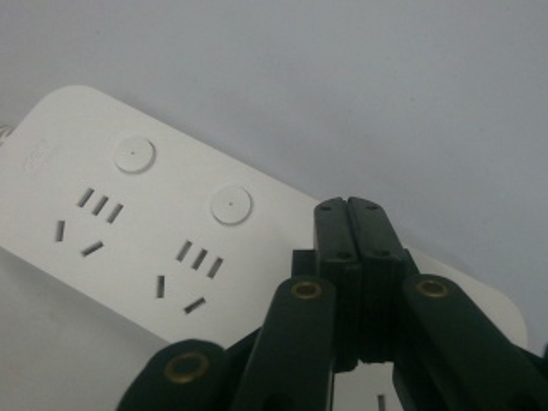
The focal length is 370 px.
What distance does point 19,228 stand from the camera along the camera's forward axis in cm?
13.7

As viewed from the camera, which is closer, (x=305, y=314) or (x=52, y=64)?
(x=305, y=314)

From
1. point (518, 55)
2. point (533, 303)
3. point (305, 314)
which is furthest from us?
point (518, 55)

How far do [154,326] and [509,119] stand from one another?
18.6 centimetres

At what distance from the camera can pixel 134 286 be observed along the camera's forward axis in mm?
130

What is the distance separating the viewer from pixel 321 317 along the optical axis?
6.4 centimetres

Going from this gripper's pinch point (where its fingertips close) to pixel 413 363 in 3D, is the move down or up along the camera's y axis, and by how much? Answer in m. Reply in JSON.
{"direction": "down", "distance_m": 0.021}

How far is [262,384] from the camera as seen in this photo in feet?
0.168

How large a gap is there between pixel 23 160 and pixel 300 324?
5.20 inches

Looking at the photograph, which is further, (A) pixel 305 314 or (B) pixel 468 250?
(B) pixel 468 250

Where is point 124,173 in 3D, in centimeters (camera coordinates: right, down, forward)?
(-5.5, -1.2, 14.2)

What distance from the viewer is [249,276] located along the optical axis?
0.424 feet

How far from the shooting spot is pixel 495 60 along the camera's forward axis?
7.37 inches

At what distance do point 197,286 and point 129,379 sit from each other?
56 mm

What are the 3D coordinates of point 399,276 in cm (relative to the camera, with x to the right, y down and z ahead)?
(2.6, 1.5, 7.4)

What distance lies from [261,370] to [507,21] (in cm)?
22.8

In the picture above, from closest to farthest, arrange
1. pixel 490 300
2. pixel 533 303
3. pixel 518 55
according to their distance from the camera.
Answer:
pixel 490 300
pixel 533 303
pixel 518 55

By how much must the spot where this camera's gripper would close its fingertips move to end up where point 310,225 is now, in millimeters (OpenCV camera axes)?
(-5, -1, 22)

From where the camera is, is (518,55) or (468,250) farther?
(518,55)

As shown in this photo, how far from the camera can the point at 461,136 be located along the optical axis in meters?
0.176

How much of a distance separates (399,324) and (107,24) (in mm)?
205

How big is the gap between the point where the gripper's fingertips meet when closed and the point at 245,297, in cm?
3.9

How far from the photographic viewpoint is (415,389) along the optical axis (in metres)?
0.065

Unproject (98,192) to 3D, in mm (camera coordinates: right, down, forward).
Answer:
(-63, -5, 140)

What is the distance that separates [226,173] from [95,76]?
0.329 ft

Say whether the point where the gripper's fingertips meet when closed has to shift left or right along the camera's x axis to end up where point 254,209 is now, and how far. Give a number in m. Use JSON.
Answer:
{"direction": "left", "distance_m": 0.025}

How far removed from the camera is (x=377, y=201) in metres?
0.168
